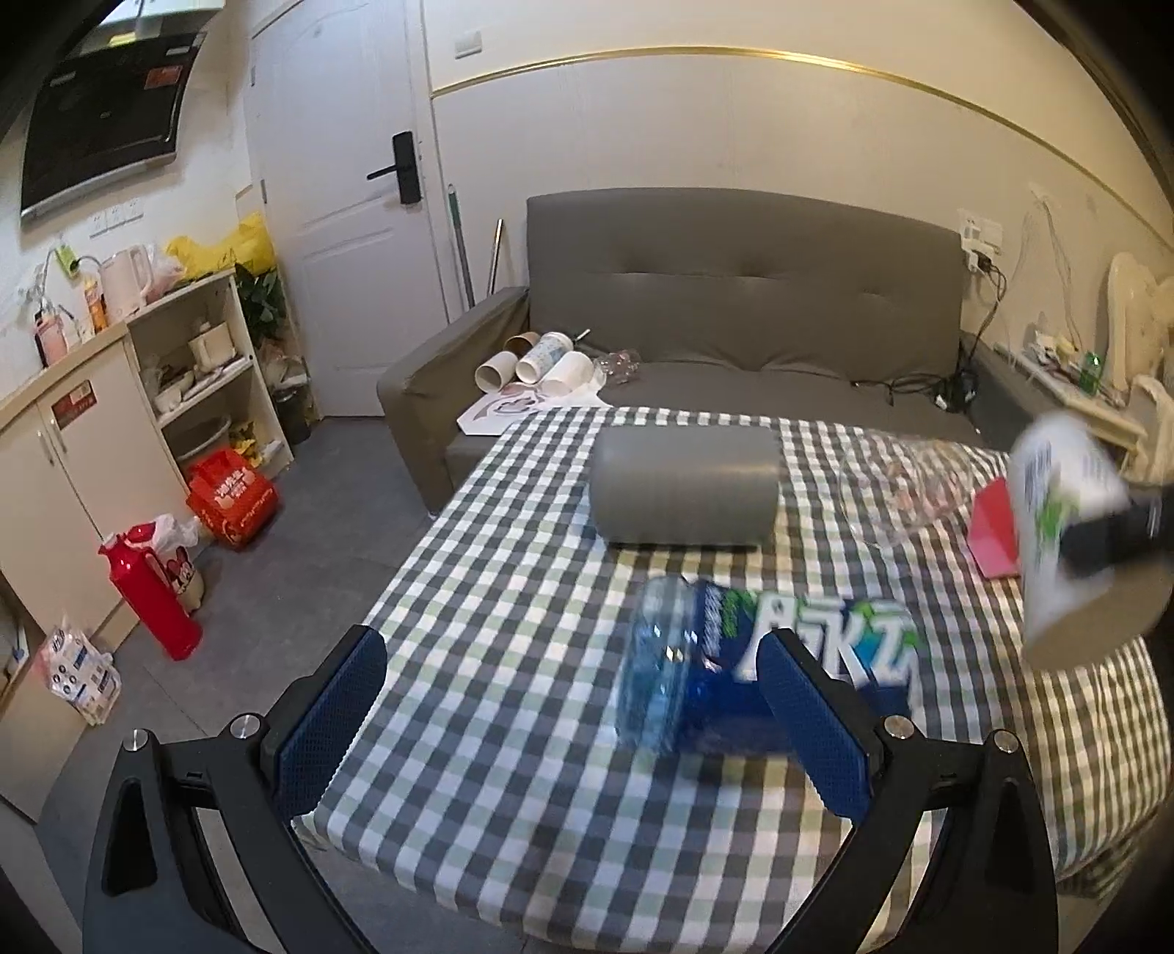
Q: Cutting a taut straight cable from the camera to each object, which object, the white cup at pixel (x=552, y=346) or the grey cylinder at pixel (x=674, y=485), gets the longer cable?
A: the white cup
Q: To make 'the white cup is ___ the camera than the blue bottle at pixel (x=690, y=693)' true, which would you put in the blank, farther from or closer to?
A: farther from
